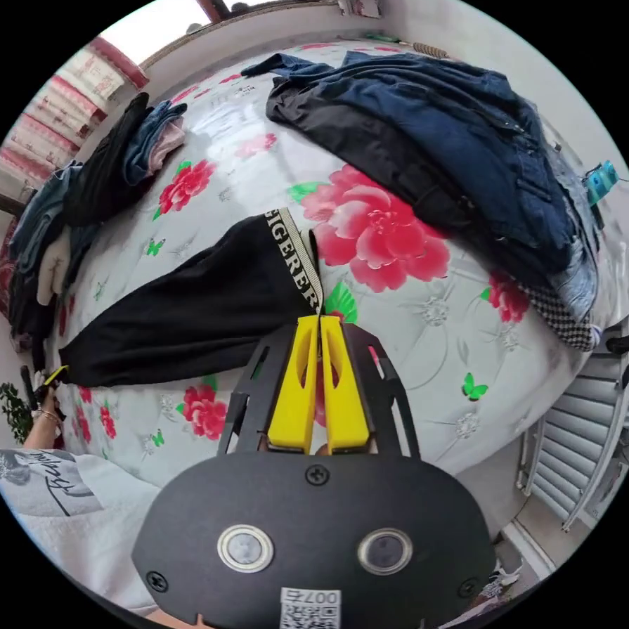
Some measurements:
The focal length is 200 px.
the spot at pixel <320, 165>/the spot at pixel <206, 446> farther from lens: spot at pixel <320, 165>
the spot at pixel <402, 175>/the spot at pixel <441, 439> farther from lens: spot at pixel <402, 175>
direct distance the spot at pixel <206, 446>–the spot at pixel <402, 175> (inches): 20.5
